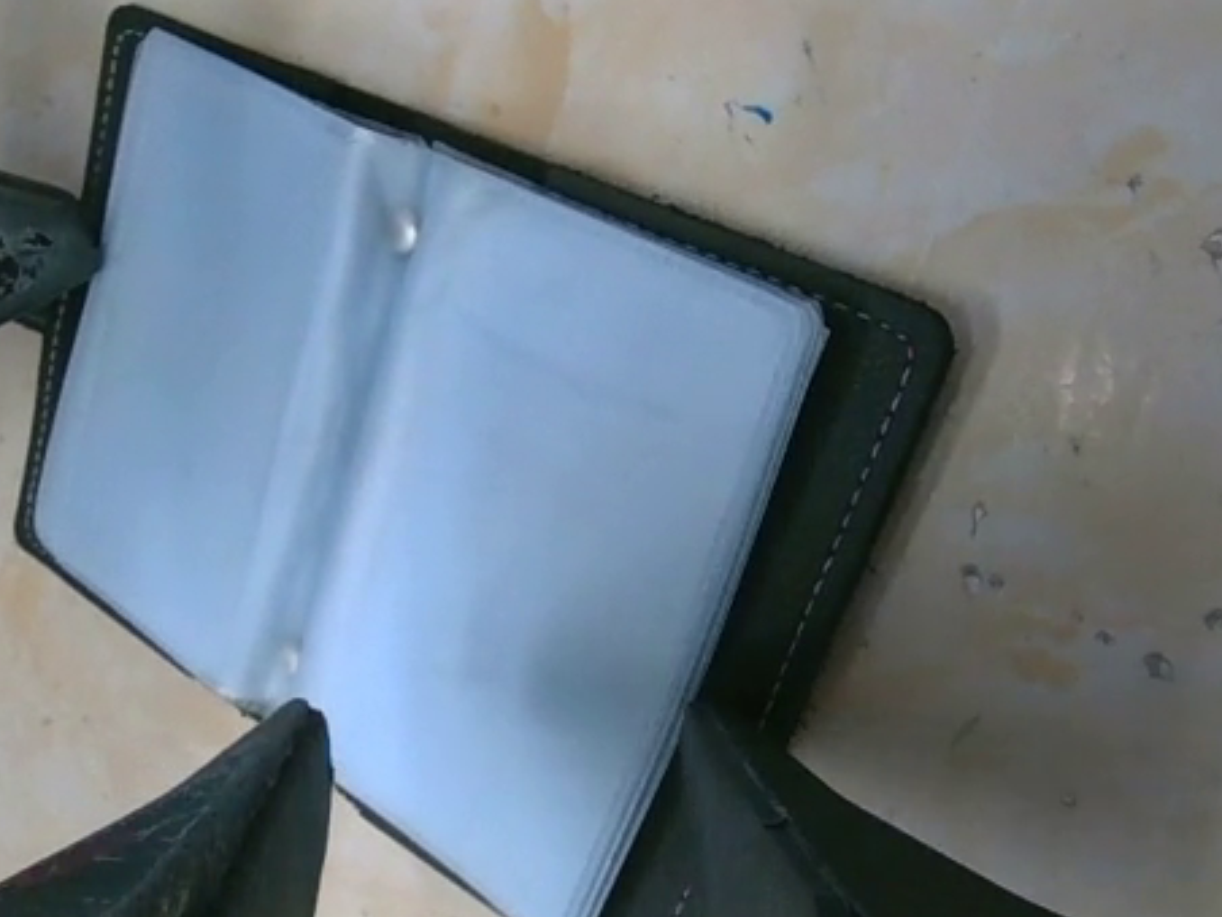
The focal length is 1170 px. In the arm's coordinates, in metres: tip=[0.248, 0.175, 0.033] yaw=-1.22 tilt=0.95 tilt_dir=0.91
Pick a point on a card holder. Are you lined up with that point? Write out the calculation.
Card holder: at (888, 353)
Going straight down, the gripper lands at: (567, 707)
Offset right in the picture: about 0.042 m
Offset up in the picture: about 0.046 m
Picture right, in the arm's axes = (cos(yaw), sin(yaw)) = (cos(-1.22), sin(-1.22)) = (0.344, -0.939)
Picture up, in the arm's axes = (-sin(yaw), cos(yaw)) = (0.939, 0.344)
Move = offset right * picture right + offset up * picture up = 0.042 * (0.344, -0.939) + 0.046 * (0.939, 0.344) = (0.058, -0.024) m
Goal = tip + move = (0.248, 0.175) + (0.058, -0.024) = (0.306, 0.151) m
Distance to move = sqrt(0.058^2 + (-0.024)^2) = 0.063 m
Lined up (within 0.02 m)? 0.063 >= 0.02, so no
